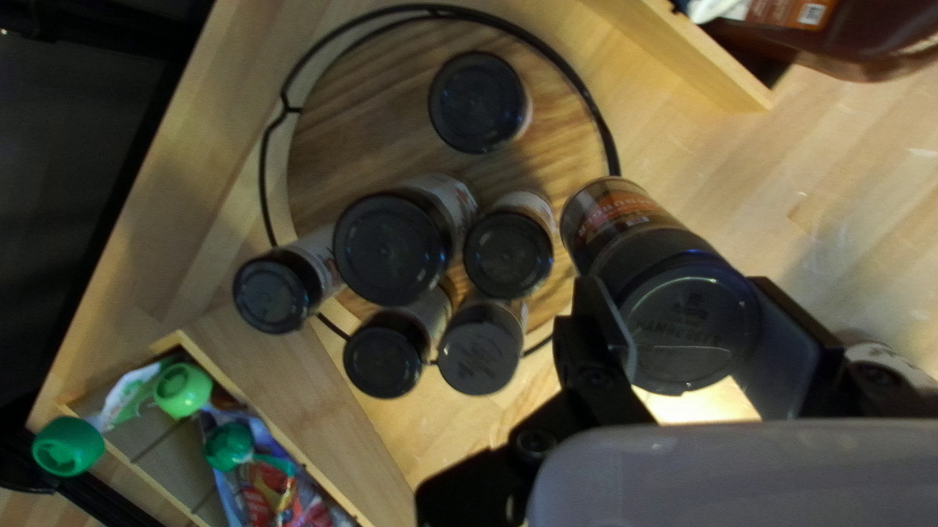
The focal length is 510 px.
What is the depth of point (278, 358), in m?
0.381
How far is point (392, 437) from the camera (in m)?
0.451
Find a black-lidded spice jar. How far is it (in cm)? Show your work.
Position in the image: (402, 227)
Endpoints: (389, 190), (428, 291)
Size in pixels = √((428 - 389)² + (291 - 190)²) = 108 px
True size ≈ 5.0 cm
Depth = focal length × true size / size in pixels = 510 × 5.0 / 108 = 23.6 cm
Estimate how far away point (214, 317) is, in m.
0.342
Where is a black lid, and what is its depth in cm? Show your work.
Position in the image: (509, 249)
Endpoints: (463, 255), (552, 255)
Size in pixels = 552 - 463 = 89 px
True size ≈ 4.3 cm
Depth = focal length × true size / size in pixels = 510 × 4.3 / 89 = 24.6 cm
